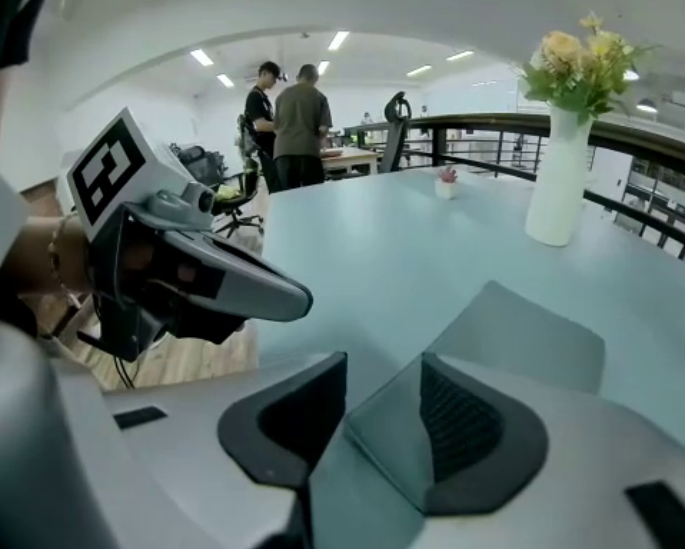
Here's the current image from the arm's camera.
From the camera, how far is pixel (454,266)? 29.3 centimeters
From the camera, how far is pixel (448,369)? 8.5 centimeters
From the camera, how far is pixel (226,75)? 388.3 centimeters
From the camera, how far is pixel (349,245)? 39.3 centimeters
From the camera, how far is pixel (230,282)? 13.1 centimeters
